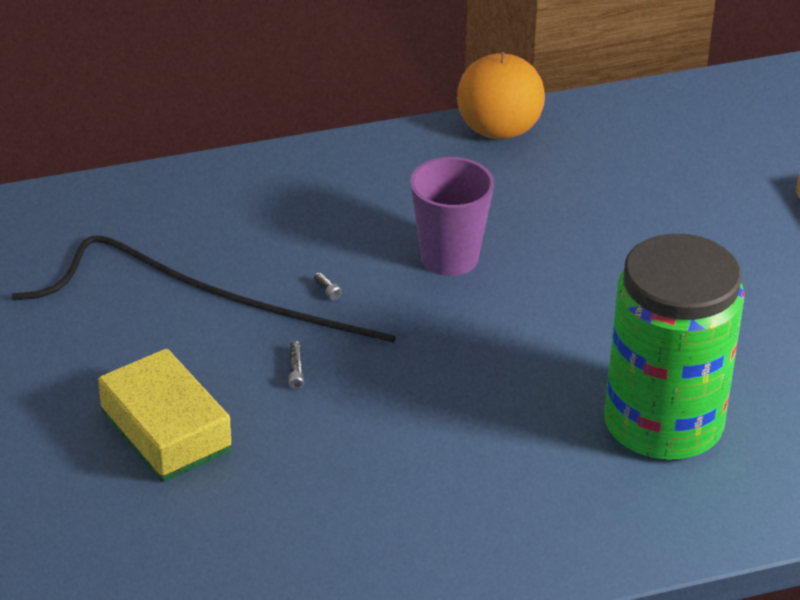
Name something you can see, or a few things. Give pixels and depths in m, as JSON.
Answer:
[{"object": "jar", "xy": [673, 346], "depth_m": 1.486}]

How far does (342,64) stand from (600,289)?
6.506 feet

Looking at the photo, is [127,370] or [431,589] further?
[127,370]

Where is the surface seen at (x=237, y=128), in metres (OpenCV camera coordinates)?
(-0.267, -0.281, 3.491)

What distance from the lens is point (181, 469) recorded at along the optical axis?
1.54m

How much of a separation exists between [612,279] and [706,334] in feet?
0.81

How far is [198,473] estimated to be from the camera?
1547 mm

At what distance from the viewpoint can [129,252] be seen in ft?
5.69

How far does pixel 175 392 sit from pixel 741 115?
62.6 cm

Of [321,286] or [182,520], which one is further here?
[321,286]

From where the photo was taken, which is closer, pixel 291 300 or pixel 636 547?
pixel 636 547

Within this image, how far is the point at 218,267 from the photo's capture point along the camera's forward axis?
68.02 inches

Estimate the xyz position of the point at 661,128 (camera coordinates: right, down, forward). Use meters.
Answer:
(0.232, -0.152, 1.884)

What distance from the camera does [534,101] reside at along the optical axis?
1833 mm

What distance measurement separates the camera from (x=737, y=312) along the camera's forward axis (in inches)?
58.72

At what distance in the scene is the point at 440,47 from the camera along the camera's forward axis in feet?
12.08

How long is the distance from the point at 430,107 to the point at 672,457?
2.04m

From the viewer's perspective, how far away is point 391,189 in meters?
1.81
